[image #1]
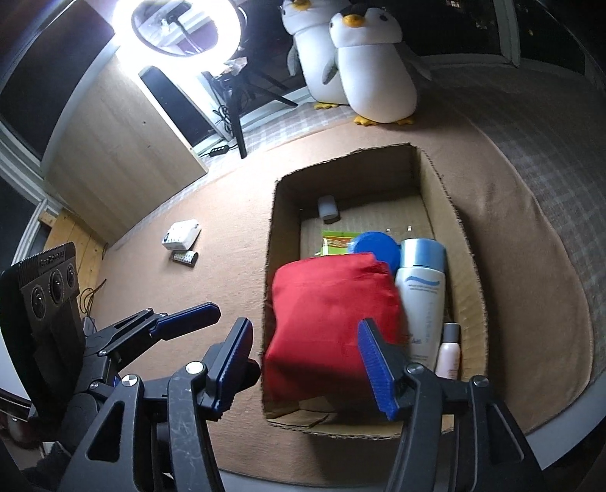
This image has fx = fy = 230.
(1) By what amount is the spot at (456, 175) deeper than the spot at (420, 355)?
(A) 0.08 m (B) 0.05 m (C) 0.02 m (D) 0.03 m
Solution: (A)
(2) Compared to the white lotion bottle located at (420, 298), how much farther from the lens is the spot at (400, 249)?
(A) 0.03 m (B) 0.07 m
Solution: (A)
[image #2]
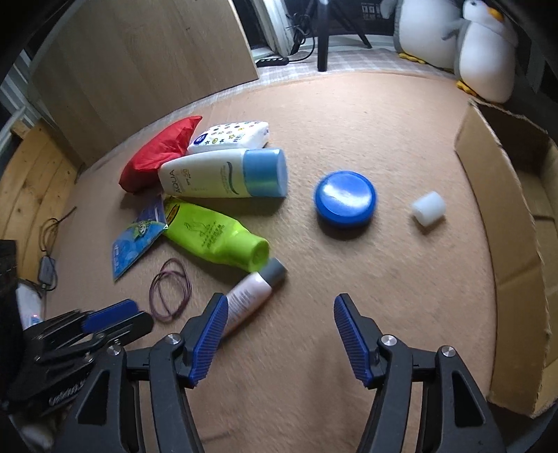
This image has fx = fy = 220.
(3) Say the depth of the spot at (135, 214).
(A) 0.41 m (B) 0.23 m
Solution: (B)
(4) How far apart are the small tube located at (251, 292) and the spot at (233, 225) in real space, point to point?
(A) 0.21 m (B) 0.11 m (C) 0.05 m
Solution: (C)
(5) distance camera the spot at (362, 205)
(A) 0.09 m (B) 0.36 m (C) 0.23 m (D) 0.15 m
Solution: (D)
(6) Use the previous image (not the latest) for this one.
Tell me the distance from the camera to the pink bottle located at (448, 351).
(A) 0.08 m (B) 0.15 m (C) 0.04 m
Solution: (B)
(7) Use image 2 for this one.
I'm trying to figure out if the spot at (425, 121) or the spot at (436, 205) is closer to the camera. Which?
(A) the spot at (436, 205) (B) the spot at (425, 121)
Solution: (A)
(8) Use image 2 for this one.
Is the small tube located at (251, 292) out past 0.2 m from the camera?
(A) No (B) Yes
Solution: (A)
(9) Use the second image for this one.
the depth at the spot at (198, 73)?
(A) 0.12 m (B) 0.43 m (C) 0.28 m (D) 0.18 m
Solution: (C)
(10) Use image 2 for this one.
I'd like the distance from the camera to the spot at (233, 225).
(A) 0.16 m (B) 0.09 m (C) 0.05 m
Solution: (A)
